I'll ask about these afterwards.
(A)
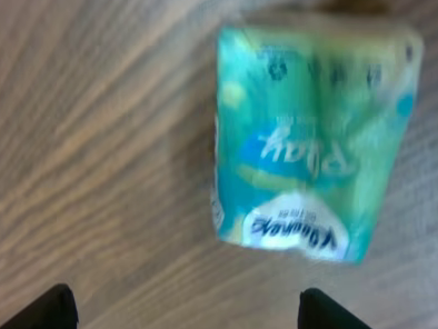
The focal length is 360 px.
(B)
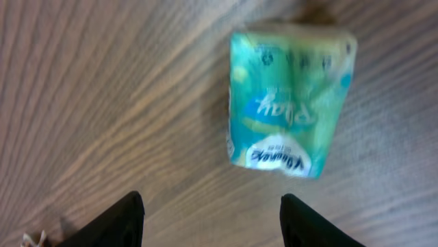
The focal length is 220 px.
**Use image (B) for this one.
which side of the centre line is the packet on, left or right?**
right

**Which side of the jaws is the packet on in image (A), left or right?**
right

